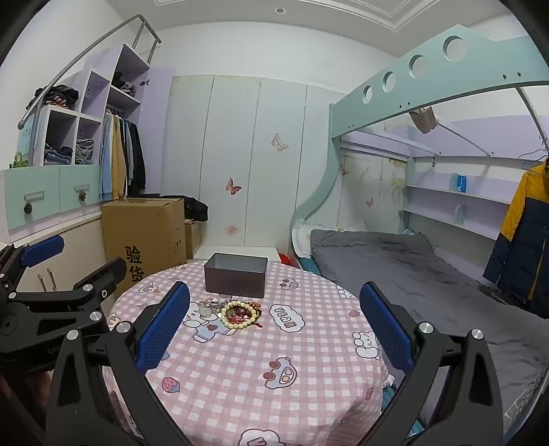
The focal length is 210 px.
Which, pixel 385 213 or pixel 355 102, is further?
pixel 385 213

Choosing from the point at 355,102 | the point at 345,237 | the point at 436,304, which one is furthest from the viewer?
the point at 345,237

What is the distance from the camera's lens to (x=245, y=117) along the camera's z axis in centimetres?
153.5

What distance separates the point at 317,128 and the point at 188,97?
3.642ft

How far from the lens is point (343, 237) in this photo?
1.507 metres

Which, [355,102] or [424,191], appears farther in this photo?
[424,191]

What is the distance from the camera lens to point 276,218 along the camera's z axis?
174.6 centimetres

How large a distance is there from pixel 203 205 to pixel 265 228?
542 mm

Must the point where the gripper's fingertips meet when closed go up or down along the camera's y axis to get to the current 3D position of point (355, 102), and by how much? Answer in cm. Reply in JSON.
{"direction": "up", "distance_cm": 82.7}

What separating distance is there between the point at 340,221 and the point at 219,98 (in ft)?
4.803

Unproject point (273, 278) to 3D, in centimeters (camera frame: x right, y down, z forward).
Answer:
(0.1, 15.1, 57.4)

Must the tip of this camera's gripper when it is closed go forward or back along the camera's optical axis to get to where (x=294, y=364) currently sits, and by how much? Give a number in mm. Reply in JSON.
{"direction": "forward", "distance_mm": 147}

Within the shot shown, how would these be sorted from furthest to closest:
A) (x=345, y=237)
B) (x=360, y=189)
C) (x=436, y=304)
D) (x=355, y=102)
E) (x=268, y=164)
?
(x=360, y=189) → (x=268, y=164) → (x=345, y=237) → (x=355, y=102) → (x=436, y=304)

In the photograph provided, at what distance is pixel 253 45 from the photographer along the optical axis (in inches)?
54.87

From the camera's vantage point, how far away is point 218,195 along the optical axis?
5.396 feet

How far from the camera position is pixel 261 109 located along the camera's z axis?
1533 millimetres

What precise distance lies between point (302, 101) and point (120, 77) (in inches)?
58.54

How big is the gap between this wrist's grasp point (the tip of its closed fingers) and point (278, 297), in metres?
0.373

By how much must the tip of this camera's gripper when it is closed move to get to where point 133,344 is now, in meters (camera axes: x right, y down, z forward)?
(-0.054, 0.009, -0.072)

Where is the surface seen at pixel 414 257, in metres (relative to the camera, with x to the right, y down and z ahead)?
(0.990, 0.240, 1.246)

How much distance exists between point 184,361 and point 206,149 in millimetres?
1571

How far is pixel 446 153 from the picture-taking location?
4.129ft

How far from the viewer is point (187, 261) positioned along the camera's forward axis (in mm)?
1370

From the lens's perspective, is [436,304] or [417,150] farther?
[417,150]

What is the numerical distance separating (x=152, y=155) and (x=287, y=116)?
113.3 cm

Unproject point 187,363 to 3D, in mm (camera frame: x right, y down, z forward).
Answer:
(-130, 212, 253)

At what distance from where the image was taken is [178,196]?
58.57 inches
